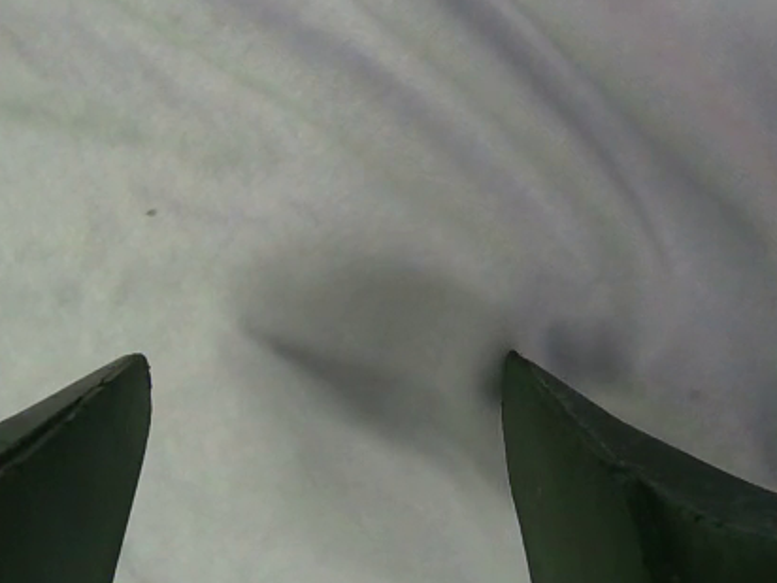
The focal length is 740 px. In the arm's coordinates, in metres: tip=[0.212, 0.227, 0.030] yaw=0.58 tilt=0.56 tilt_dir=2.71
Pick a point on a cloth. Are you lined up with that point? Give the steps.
Cloth: at (315, 121)
Going straight down, the gripper lands at: (352, 334)
Offset right in the image ≈ -0.008 m
Offset up in the image ≈ 0.047 m
Image right, in the arm's axes = (cos(yaw), sin(yaw)) = (cos(0.58), sin(0.58)) = (0.836, 0.548)
Image up, in the arm's axes = (-sin(yaw), cos(yaw)) = (-0.548, 0.836)
Move = offset right · image right + offset up · image up = -0.008 · (0.836, 0.548) + 0.047 · (-0.548, 0.836) = (-0.032, 0.035) m
Goal = tip + move = (0.212, 0.227) + (-0.032, 0.035) = (0.180, 0.262) m
Distance to move = √((-0.032)² + 0.035²) = 0.047 m
Lined up (within 0.02 m)? 0.047 ≥ 0.02, so no
